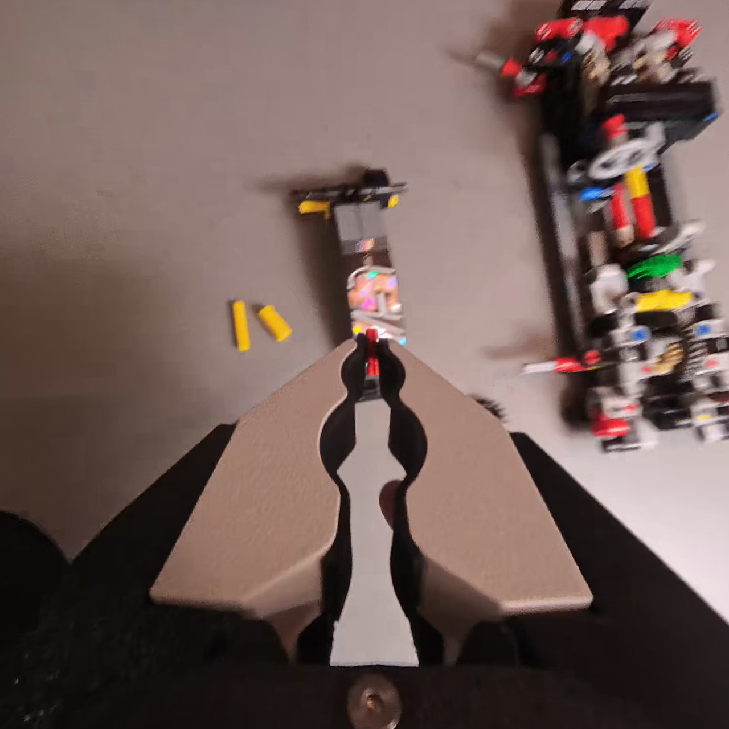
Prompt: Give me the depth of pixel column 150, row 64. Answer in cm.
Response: 25 centimeters.

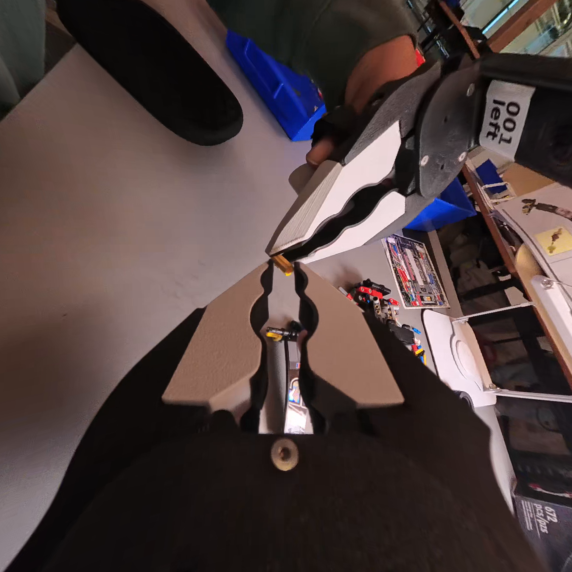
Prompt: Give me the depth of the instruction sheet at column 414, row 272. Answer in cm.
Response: 49 centimeters.

